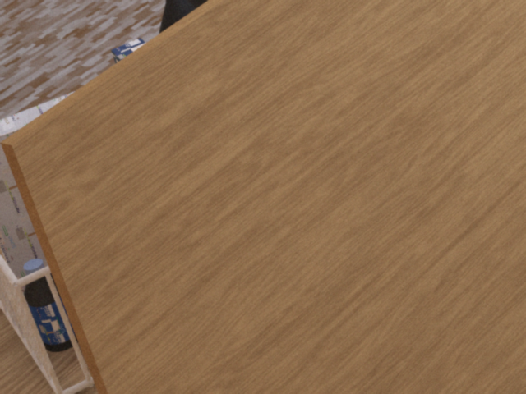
[request] How much depth separates the point at x=113, y=327 from the bottle at x=46, y=310? No need to be exact. Answer in a sentence.
[reply] Measured from the camera, the bottle at x=46, y=310 sits behind the point at x=113, y=327 by 0.5 m.
[request] If you stretched a string from the point at x=90, y=158 straight to the bottle at x=46, y=310, how long would it be? No need to be exact. Answer in a sentence.
[reply] From the point at x=90, y=158 to the bottle at x=46, y=310 it is 0.7 m.
[request] The point at x=62, y=328 and the point at x=113, y=327: distance? No need to be exact. Answer in a sentence.
[reply] The distance of the point at x=62, y=328 from the point at x=113, y=327 is about 0.6 m.
[request] Estimate depth: the point at x=62, y=328. No need to be exact. Answer in a sentence.
[reply] The distance from the camera to the point at x=62, y=328 is 2.4 m.
[request] The point at x=8, y=109 is it farther from camera than the point at x=515, y=59?
[reply] Yes
